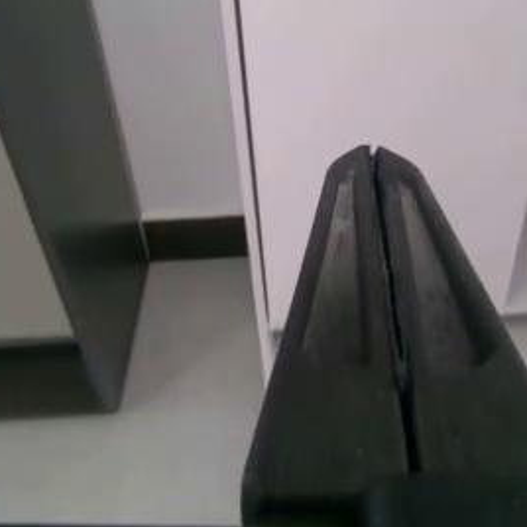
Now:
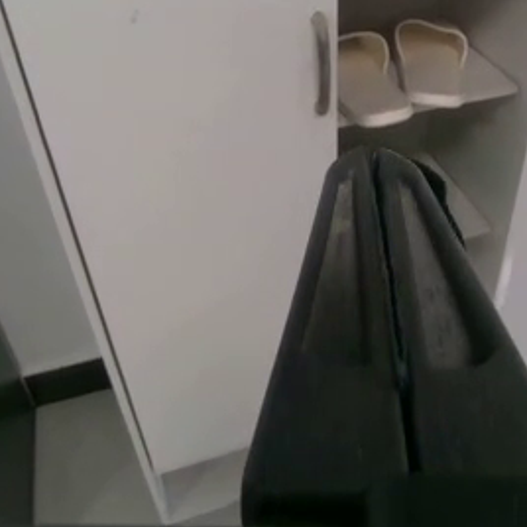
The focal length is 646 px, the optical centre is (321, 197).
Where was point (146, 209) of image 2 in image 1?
out of view
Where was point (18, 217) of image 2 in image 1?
[172, 7]
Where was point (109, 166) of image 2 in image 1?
out of view
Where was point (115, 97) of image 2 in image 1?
out of view
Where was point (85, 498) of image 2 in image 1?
[185, 365]
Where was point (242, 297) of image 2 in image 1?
[444, 79]
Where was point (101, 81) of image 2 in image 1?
out of view
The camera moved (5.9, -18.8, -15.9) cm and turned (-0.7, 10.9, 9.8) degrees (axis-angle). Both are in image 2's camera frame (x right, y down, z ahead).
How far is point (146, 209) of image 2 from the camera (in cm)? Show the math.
Match in image 1: out of view, so can't triangulate
Depth by eye ≈ 52.3 cm
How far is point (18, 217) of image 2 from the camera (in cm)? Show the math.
Match in image 1: (172, 7)
Lens distortion: small
With the camera's turn undone = (172, 7) rotated by (0.7, -10.9, -9.8) degrees = (0, 26)
Shift in y = 26 - 217 = -191 px
Pixels from centre = 26 - 197 = -171 px
Depth = (focal length * move down - pixels from centre * move ahead) / shift = (646 * (-18.8) - (-171) * (-15.9)) / (-191) = (-12144.8 - 2718.9) / (-191) = -14863.7 / (-191) = 77.8 cm
